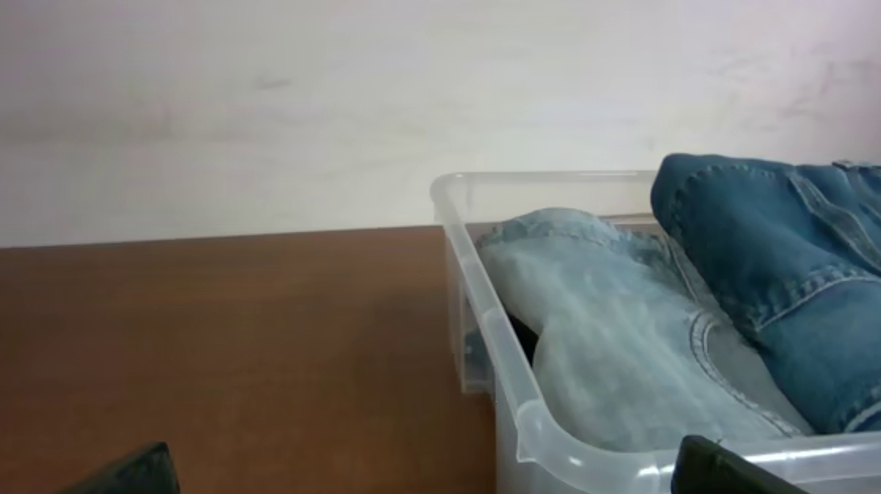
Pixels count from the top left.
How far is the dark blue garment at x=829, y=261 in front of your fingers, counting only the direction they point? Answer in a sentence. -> Along the gripper's pointing direction, the dark blue garment at x=829, y=261 lies ahead of the fingertips by 15.7 cm.
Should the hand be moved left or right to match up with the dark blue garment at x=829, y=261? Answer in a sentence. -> Measured against the claw, the dark blue garment at x=829, y=261 lies right.
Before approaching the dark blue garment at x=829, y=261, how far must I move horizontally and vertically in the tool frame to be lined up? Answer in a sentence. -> In the gripper's own frame, pointing the fingers straight at the dark blue garment at x=829, y=261 calls for a shift of 19.6 cm right and 2.6 cm down.
